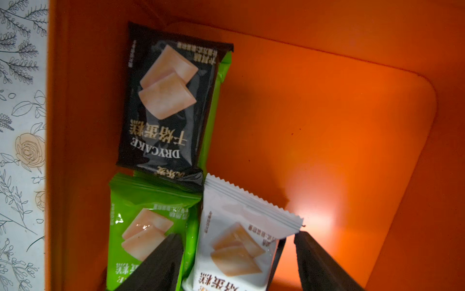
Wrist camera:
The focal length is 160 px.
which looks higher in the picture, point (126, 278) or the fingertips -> the fingertips
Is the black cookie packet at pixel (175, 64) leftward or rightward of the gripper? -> left
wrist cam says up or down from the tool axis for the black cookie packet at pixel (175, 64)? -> up
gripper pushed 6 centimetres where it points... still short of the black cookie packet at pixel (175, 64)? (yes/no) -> no
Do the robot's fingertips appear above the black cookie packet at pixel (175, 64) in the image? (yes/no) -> no
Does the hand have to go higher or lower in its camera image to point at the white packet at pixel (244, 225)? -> up
